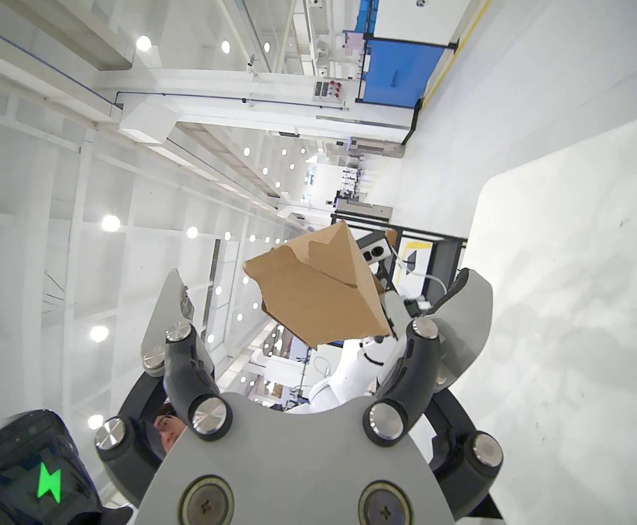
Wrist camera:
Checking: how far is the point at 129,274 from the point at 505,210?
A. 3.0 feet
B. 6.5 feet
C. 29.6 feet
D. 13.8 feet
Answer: D
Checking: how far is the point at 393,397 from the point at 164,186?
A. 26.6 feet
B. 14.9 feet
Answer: B
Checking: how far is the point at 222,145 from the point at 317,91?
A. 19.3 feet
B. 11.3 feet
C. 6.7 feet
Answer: C
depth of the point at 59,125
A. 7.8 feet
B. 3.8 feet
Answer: A
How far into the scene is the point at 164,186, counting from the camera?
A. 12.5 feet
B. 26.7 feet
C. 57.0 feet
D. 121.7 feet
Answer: A
